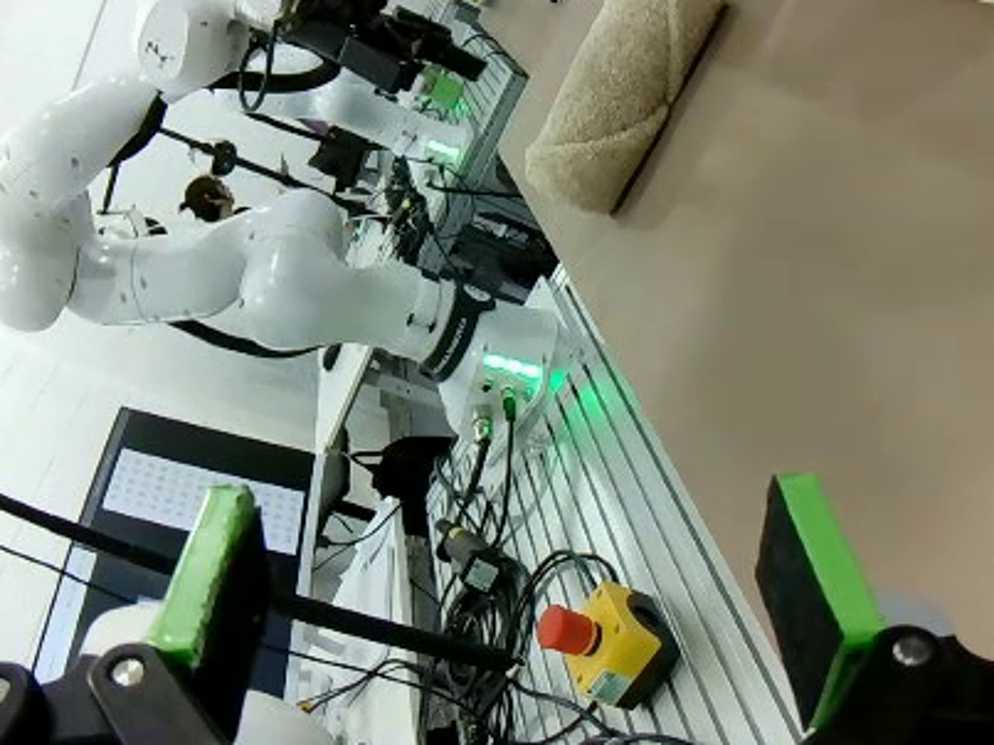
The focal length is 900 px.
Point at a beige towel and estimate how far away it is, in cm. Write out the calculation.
Location: (647, 38)
Edges: (573, 64), (668, 112)
Size in pixels = sqrt((668 - 573)^2 + (112 - 64)^2) = 106 px
Real size ≈ 8.7 cm
Depth = focal length * real size / size in pixels = 900 * 8.7 / 106 = 73.9 cm
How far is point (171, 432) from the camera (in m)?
1.39
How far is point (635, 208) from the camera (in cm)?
72.8
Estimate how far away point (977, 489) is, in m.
0.32
